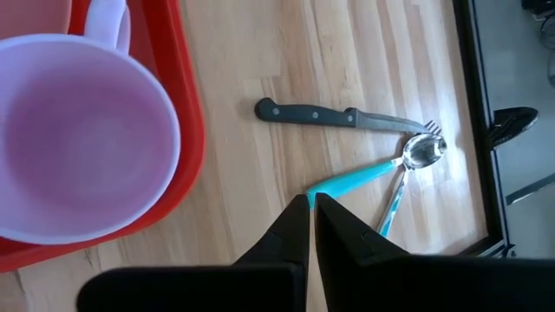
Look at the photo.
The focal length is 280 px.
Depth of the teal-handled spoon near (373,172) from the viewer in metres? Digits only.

0.294

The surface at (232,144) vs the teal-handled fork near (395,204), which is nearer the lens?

surface at (232,144)

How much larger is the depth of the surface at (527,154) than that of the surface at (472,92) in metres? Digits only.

1.748

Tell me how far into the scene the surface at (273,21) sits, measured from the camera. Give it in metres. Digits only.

0.260

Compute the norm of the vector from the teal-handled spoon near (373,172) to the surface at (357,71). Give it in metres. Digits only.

0.109

